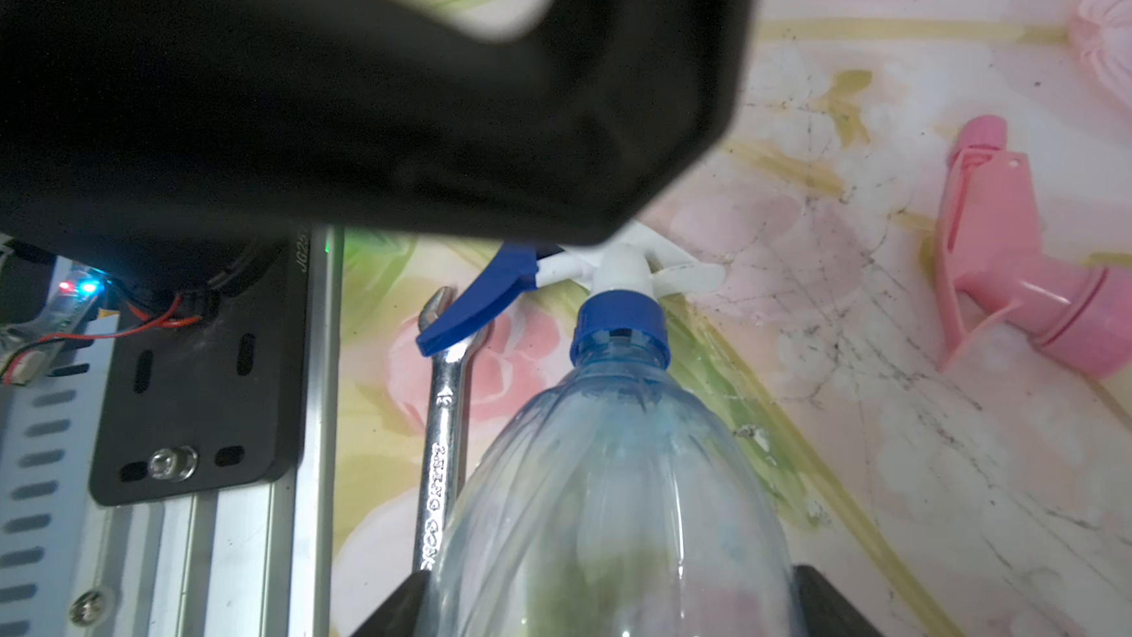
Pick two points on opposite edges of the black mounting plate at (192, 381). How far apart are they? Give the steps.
Physical size ~ 7.3 cm
Opposite edges: (109, 367), (303, 377)
Size in pixels = sqrt((303 - 109)**2 + (377 - 367)**2) = 194 px
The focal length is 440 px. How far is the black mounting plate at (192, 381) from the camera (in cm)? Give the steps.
Distance from the camera = focal length * physical size / size in pixels = 440 * 7.3 / 194 = 16.6 cm
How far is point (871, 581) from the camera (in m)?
0.138
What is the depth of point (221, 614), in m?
0.151
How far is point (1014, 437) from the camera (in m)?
0.147
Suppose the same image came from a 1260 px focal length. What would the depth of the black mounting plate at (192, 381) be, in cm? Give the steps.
Distance from the camera = focal length * physical size / size in pixels = 1260 * 7.3 / 194 = 47.4 cm
